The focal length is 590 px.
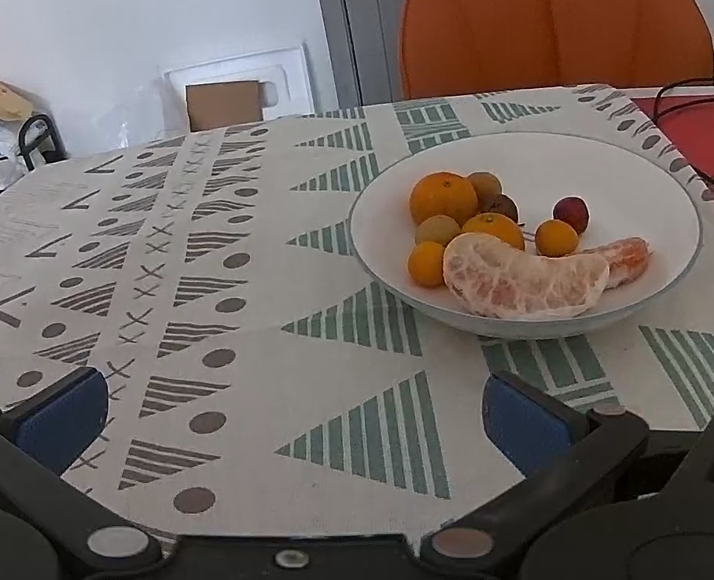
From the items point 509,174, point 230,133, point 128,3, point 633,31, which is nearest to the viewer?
point 509,174

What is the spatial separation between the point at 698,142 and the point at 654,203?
18.9 cm

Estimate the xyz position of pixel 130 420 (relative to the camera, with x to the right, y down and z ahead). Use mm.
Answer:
(-116, 70, 285)

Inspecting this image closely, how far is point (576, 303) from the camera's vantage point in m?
0.277

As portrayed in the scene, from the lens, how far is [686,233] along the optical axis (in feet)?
0.947

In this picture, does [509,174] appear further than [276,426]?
Yes

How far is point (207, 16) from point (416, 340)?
1.634 meters

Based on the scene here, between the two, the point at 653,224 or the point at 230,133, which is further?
the point at 230,133

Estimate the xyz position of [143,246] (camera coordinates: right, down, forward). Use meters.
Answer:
(-0.157, -0.031, 0.413)

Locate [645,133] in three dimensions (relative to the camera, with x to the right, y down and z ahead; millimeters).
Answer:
(239, -121, 427)

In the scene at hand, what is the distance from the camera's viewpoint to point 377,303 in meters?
0.332

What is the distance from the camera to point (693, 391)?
245 millimetres

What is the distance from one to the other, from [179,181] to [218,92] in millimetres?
1329

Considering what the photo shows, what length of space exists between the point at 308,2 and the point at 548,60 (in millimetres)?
1054

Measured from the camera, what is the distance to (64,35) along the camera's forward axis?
5.326ft

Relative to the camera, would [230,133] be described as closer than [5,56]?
Yes

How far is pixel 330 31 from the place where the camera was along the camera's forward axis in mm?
1643

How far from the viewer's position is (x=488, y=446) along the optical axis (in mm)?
247

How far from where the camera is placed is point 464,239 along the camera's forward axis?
30.9 centimetres

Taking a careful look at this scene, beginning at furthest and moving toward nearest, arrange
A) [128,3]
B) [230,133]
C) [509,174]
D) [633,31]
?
[128,3], [633,31], [230,133], [509,174]

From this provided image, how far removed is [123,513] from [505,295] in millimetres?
208

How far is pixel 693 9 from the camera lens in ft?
2.206

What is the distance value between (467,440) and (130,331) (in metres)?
0.215
